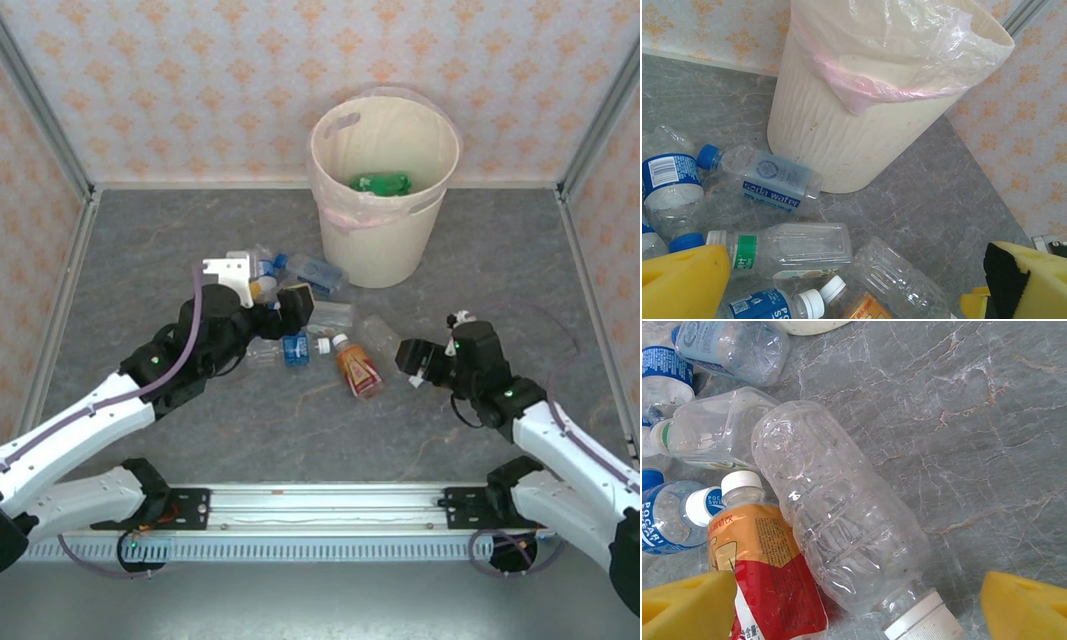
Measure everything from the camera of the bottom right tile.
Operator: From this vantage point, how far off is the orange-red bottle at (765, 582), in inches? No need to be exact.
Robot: 6 in
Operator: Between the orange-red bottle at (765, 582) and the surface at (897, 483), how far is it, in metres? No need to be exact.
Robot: 0.10 m
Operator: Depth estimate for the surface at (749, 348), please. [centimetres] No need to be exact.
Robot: 24 cm
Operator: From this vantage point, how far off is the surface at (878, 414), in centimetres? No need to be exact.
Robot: 20 cm
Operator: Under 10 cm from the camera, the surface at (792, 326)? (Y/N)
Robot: N
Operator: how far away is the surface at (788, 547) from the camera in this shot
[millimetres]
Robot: 182 mm
